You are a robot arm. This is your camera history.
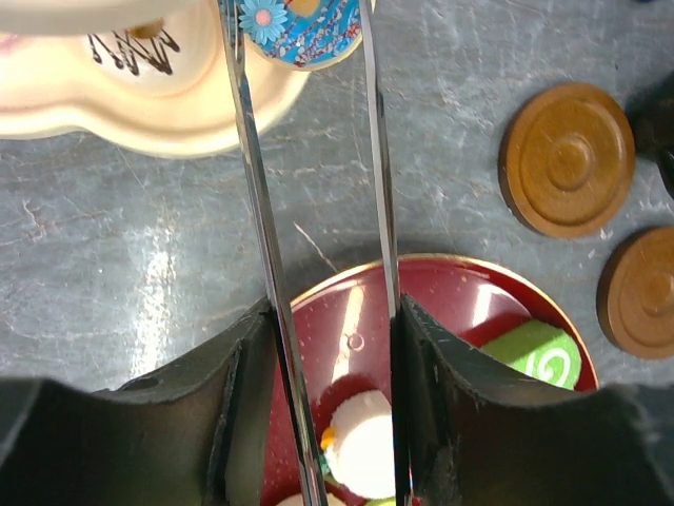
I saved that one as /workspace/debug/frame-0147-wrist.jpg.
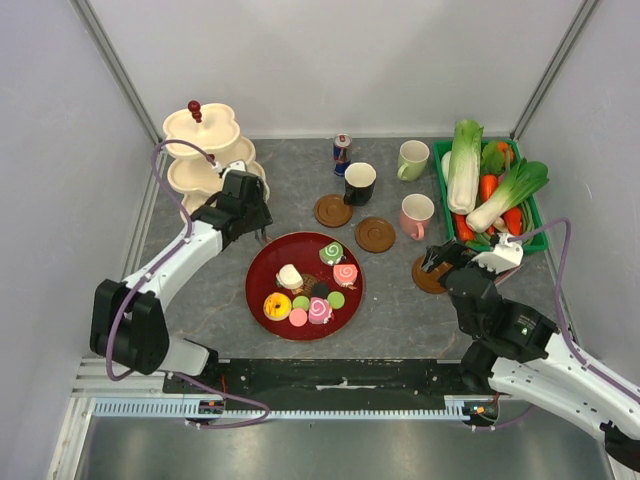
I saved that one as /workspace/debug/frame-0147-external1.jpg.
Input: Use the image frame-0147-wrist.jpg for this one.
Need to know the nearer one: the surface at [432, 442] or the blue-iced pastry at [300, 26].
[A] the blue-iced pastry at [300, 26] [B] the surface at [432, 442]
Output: [B]
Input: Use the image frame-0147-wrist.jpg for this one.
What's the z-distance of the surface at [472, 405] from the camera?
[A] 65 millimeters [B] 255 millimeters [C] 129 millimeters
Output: [A]
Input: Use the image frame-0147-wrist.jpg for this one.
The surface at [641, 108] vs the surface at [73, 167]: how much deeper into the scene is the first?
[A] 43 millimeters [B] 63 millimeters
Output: [B]
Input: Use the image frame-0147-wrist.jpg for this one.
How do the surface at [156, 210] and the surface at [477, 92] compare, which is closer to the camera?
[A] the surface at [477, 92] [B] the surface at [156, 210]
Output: [B]
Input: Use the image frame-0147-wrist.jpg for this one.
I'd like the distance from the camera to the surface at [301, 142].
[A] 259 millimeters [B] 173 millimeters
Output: [A]
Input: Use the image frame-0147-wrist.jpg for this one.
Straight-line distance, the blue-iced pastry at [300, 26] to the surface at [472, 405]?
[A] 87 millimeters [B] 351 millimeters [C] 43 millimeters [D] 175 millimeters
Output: [D]
